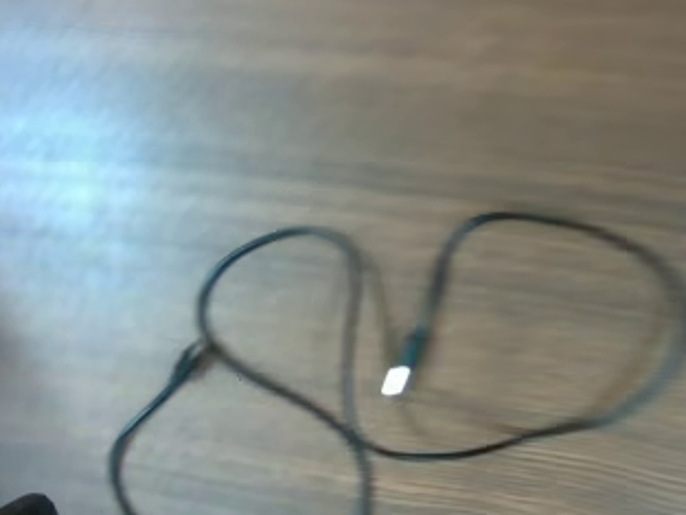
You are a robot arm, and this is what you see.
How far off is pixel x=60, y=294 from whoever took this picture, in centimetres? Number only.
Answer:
38.7
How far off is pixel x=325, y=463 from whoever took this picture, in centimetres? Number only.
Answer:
35.6
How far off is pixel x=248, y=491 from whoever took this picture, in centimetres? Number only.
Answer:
36.5
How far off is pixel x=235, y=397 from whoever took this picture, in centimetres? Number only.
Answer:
36.6
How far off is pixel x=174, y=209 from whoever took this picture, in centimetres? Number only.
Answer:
37.2
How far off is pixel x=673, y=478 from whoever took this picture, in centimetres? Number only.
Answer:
31.8
